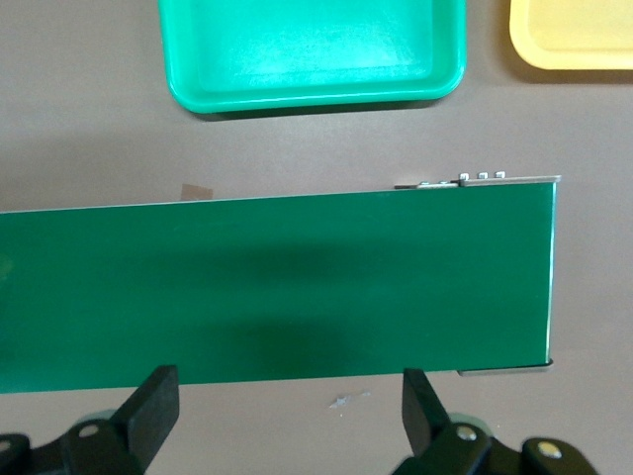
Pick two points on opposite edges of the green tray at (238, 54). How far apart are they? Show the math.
Physical span ≈ 25.2 cm
Edge pixels: (164, 56), (465, 56)
Apparent span = 465 - 164 = 301 px
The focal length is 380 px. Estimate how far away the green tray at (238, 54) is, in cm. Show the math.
Distance from the camera = focal length · physical span / apparent span = 380 · 25.2 / 301 = 31.8 cm
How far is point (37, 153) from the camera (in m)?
0.35
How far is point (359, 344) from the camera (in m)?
0.31
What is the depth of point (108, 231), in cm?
29.3
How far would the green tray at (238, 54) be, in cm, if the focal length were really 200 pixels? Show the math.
Distance from the camera = focal length · physical span / apparent span = 200 · 25.2 / 301 = 16.7 cm
